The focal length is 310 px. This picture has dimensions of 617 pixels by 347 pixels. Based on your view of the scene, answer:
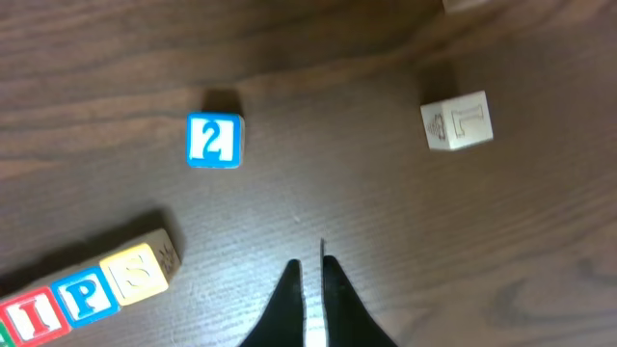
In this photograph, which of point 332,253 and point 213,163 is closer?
point 213,163

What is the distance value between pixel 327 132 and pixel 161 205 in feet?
0.397

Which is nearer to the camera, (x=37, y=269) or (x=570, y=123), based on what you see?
(x=37, y=269)

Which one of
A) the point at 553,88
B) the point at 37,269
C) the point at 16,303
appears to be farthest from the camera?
the point at 553,88

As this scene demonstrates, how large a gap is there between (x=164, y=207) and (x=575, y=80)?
0.309 meters

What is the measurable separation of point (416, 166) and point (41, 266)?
0.261 m

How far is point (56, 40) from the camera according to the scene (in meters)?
0.189

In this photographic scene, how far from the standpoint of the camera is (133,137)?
0.657ft

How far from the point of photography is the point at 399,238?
8.97 inches

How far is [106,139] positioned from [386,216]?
0.194 m

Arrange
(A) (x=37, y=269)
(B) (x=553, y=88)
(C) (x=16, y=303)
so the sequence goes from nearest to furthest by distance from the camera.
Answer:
(C) (x=16, y=303) → (A) (x=37, y=269) → (B) (x=553, y=88)

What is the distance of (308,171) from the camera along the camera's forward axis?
0.215 metres

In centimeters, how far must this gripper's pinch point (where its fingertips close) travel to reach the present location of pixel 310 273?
13.3

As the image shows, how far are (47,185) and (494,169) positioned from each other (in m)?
0.306

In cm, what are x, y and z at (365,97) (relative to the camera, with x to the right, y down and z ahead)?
(4.1, -5.1, 21.4)

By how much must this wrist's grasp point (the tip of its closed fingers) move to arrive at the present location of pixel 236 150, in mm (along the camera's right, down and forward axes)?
(-39, -47, 84)

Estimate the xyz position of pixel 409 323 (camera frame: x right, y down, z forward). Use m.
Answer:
(0.079, 0.115, 0.235)

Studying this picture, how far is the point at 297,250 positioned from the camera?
22.0 cm

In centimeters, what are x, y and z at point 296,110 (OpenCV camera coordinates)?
(-0.6, -4.1, 21.0)

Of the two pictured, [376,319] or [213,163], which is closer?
[213,163]

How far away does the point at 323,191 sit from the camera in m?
0.218

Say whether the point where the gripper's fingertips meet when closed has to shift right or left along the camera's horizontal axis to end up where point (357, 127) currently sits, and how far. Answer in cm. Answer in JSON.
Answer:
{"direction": "right", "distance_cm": 3.6}

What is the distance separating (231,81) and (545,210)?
0.252 m

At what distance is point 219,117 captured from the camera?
0.577 ft

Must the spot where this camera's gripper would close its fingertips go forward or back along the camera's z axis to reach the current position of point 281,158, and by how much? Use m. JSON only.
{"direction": "forward", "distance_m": 0.118}

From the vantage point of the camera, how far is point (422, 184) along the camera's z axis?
0.226m

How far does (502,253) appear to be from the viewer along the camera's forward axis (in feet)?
0.783
